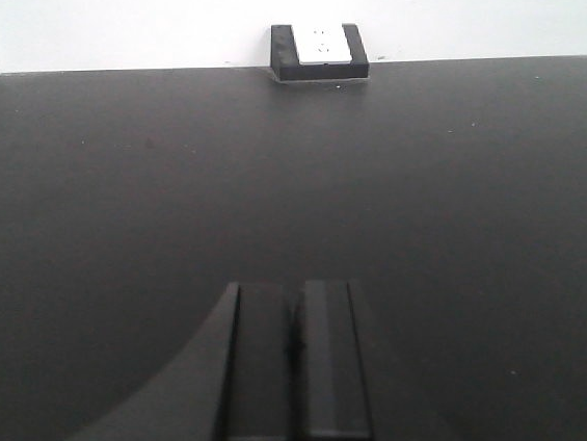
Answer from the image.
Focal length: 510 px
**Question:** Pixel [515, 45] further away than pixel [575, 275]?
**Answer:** yep

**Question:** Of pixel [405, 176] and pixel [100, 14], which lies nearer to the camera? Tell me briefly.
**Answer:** Pixel [405, 176], it seems.

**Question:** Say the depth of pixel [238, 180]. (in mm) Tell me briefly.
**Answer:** Depth: 499 mm.

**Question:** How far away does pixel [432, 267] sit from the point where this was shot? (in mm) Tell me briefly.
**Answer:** Depth: 389 mm.

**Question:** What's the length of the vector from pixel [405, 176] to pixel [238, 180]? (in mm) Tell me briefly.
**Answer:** ~166 mm

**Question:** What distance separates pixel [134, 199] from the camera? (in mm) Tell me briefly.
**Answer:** Maybe 464 mm.

